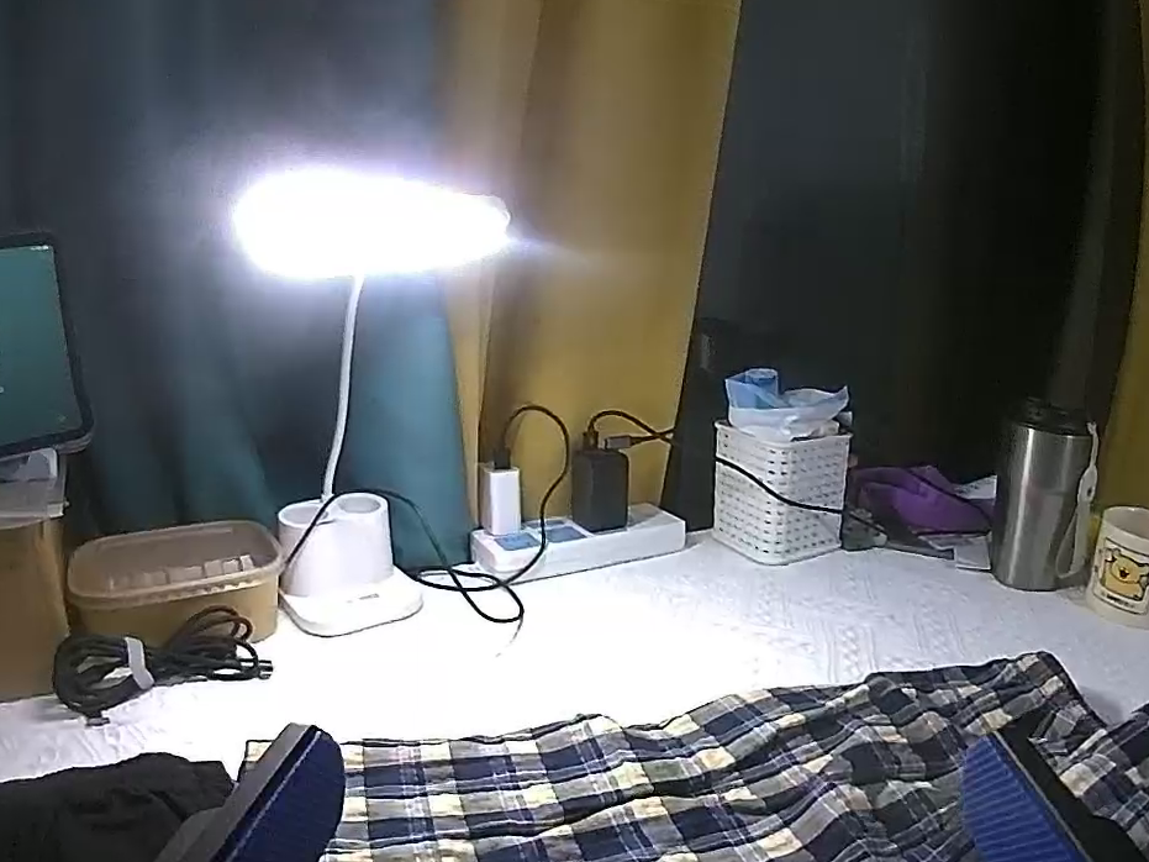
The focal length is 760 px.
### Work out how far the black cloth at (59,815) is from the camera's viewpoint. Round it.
10 inches

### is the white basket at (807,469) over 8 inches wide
no

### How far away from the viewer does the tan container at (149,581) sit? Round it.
17 inches

